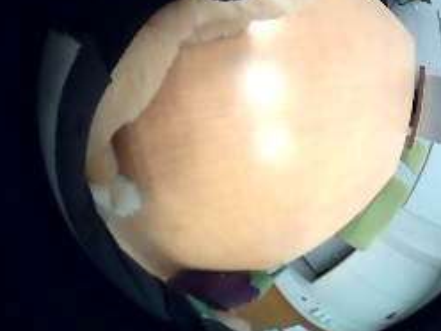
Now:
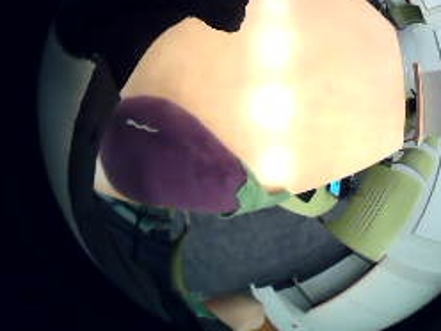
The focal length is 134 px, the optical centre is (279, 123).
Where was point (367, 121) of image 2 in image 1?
[362, 195]
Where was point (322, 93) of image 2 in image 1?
[315, 220]
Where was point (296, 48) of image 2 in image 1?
[281, 211]
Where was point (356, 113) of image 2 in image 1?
[352, 201]
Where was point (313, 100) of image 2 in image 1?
[304, 231]
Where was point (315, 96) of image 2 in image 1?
[306, 228]
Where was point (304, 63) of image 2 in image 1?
[294, 216]
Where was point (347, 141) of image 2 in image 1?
[337, 223]
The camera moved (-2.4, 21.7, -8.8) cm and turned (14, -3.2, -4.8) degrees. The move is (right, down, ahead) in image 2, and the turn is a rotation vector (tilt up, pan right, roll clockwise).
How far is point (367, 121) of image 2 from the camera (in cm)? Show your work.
Match in image 1: (362, 195)
Lens distortion: too large to triangulate
Depth by eye ≈ 26.1 cm
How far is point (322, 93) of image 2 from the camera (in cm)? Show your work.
Match in image 1: (315, 220)
Lens distortion: too large to triangulate
Depth by eye ≈ 20.2 cm
